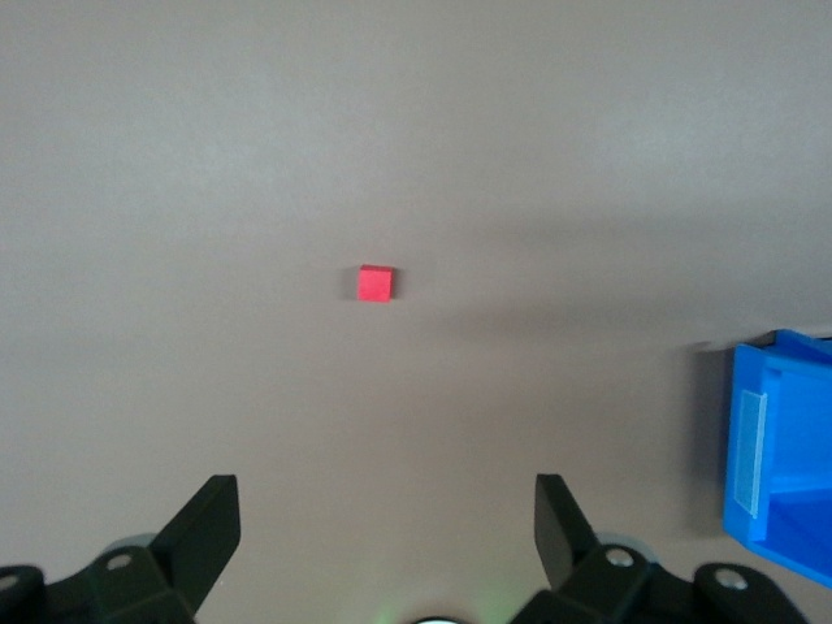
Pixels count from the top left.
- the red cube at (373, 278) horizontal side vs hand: left
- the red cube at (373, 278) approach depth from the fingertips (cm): 39.0
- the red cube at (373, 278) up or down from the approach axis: up
